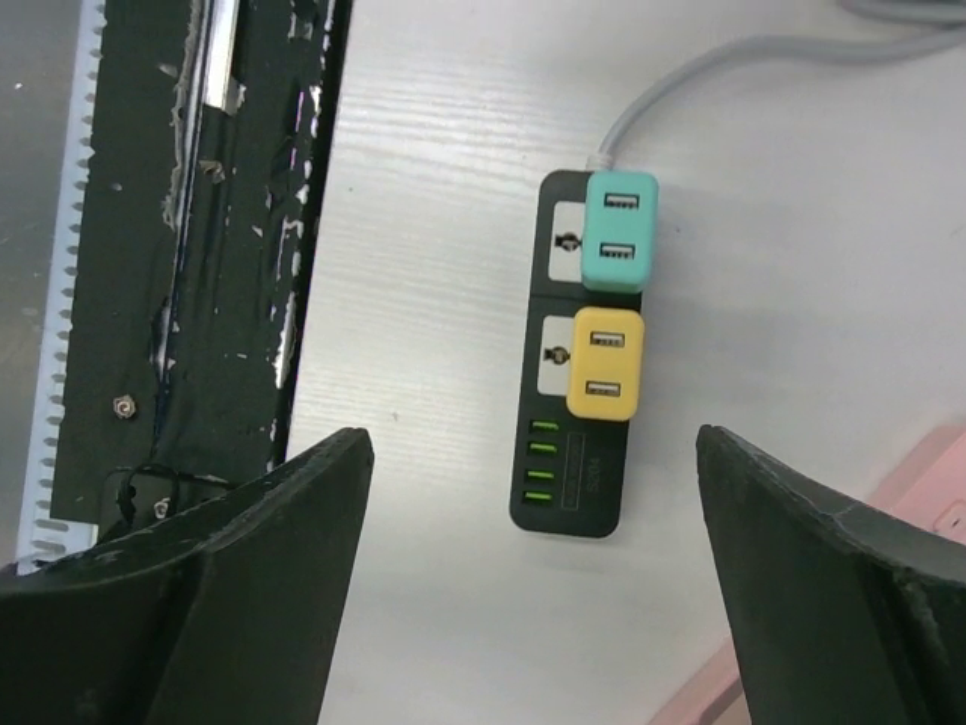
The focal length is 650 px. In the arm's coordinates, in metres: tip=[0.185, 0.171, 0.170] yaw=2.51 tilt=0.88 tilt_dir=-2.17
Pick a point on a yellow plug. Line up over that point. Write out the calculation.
Yellow plug: at (604, 381)
Where the gripper would land: (547, 399)
Gap right in the image ≈ 0.022 m
Gap up in the image ≈ 0.010 m
Image right, in the arm's axes = (cos(yaw), sin(yaw)) = (cos(2.51), sin(2.51)) = (-0.807, 0.590)
Image up, in the arm's axes = (-sin(yaw), cos(yaw)) = (-0.590, -0.807)
Move = gap right · image right + gap up · image up = 0.022 · (-0.807, 0.590) + 0.010 · (-0.590, -0.807) = (-0.024, 0.005) m
Target = tip + move = (0.185, 0.171) + (-0.024, 0.005) = (0.161, 0.176) m
Length of the move = √((-0.024)² + 0.005²) = 0.025 m
Lined up before the move (within 0.02 m)? 0.025 ≥ 0.02, so no
